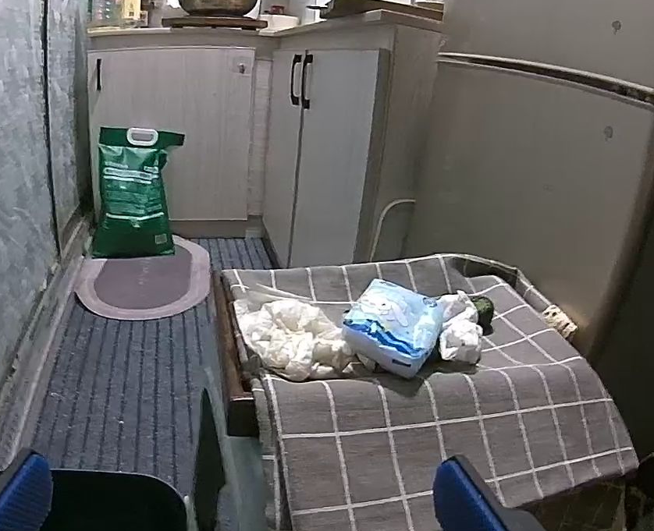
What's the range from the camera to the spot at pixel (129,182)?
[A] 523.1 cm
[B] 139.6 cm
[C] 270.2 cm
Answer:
[B] 139.6 cm
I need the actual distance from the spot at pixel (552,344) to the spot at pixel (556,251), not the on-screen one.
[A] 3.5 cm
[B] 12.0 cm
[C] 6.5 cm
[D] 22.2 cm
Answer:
[B] 12.0 cm
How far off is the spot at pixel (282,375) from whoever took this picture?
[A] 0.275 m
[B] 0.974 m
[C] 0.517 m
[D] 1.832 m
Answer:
[A] 0.275 m
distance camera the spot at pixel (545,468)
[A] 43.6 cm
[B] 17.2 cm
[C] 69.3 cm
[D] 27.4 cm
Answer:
[D] 27.4 cm
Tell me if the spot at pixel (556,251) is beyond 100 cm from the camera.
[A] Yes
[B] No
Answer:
[B] No
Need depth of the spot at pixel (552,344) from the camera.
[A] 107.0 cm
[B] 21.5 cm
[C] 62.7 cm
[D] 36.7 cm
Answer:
[D] 36.7 cm
